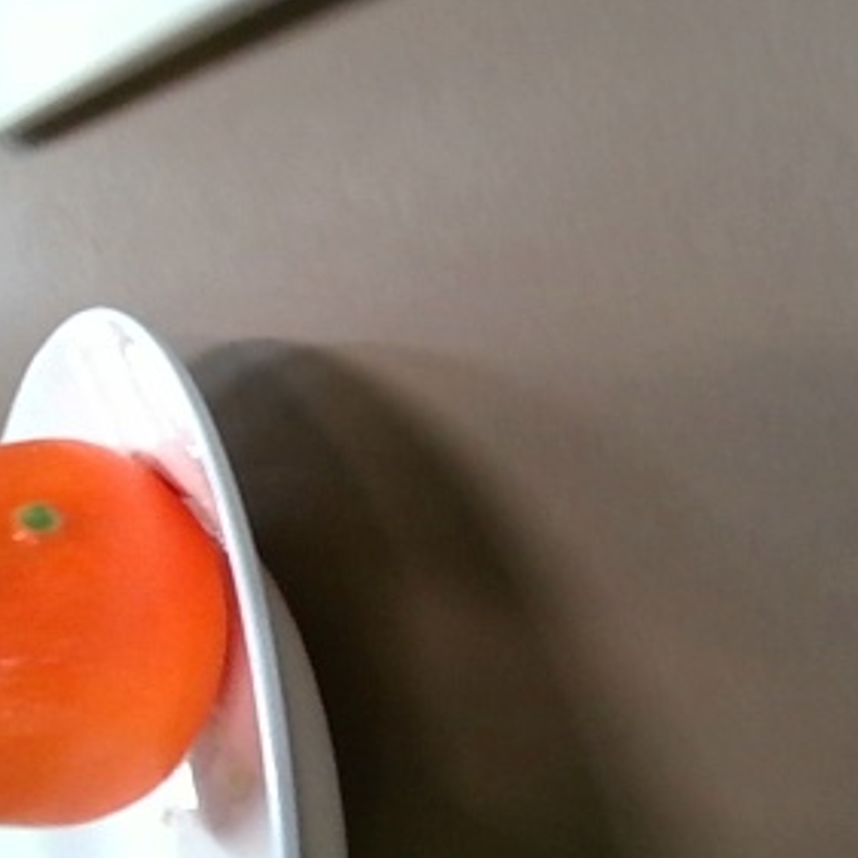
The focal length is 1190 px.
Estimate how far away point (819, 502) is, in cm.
14.1
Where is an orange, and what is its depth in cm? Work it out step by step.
Pixel: (25, 596)
Endpoints: (25, 444), (25, 822)
Apparent size = 822 - 444 = 378 px
True size: about 6.9 cm
Depth = focal length * true size / apparent size = 1190 * 6.9 / 378 = 21.7 cm
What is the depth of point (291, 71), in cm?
22.5
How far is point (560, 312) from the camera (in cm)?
17.3
